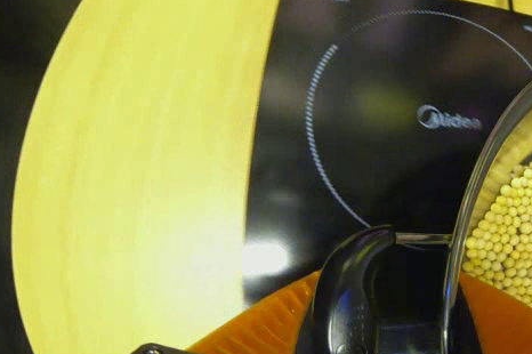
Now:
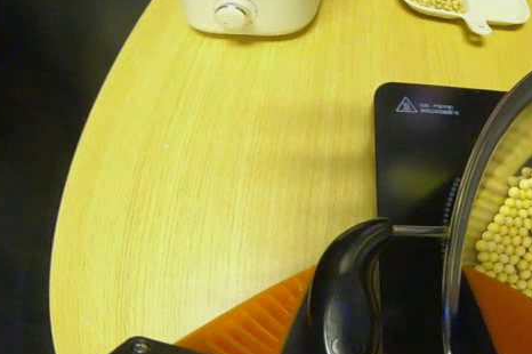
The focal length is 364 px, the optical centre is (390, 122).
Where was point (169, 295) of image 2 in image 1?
[107, 151]
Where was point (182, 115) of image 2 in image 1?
[140, 14]
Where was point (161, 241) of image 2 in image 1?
[109, 109]
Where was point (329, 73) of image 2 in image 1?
out of view
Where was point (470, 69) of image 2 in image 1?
out of view
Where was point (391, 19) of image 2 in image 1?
out of view
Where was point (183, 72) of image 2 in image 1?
out of view
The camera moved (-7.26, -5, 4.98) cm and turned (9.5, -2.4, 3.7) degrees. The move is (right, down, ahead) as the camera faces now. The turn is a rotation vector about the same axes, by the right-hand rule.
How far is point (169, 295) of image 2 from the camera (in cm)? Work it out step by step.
In image 1: (107, 151)
Lens distortion: too large to triangulate
Estimated depth ≈ 18.7 cm
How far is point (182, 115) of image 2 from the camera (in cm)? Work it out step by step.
In image 1: (140, 14)
Lens distortion: too large to triangulate
Estimated depth ≈ 26.3 cm
